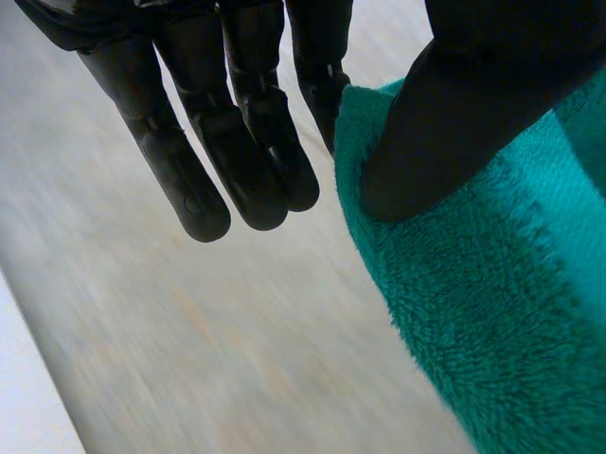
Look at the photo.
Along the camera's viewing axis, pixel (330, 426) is 49 centimetres out.
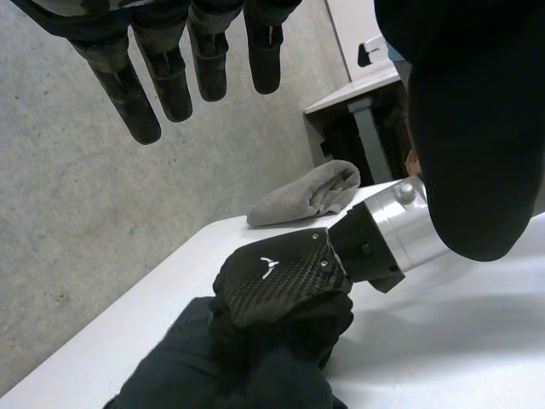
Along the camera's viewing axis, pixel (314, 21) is 216 centimetres out.
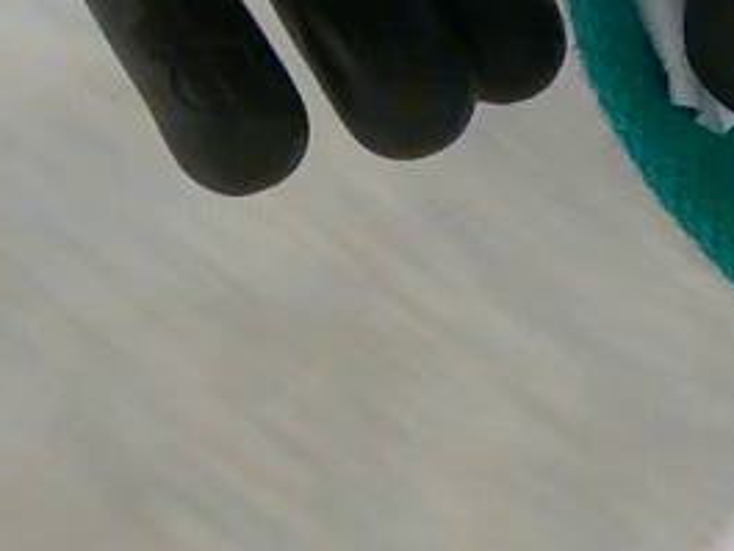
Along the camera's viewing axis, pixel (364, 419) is 56 centimetres out.
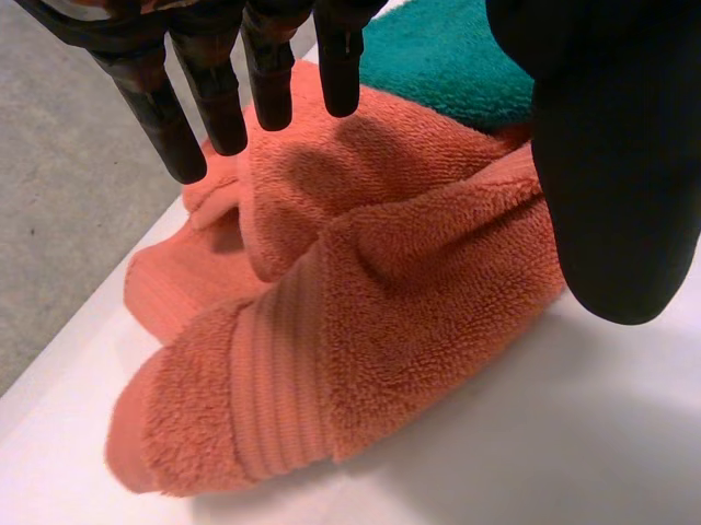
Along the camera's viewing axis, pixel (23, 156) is 51 centimetres out.
